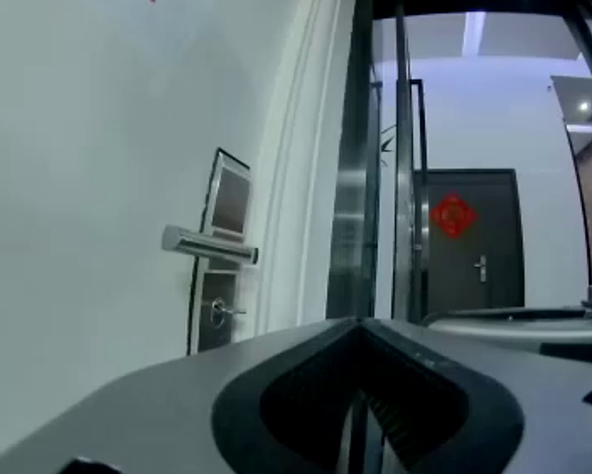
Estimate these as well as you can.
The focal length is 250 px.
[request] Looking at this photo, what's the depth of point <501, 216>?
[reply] ~330.4cm.
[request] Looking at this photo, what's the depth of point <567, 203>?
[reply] ~275.2cm.
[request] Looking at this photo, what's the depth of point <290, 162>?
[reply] ~43.3cm.
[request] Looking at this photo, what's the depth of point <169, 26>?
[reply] ~22.5cm.
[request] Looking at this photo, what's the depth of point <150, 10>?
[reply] ~19.8cm.
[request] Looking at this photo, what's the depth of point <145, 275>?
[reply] ~25.5cm.
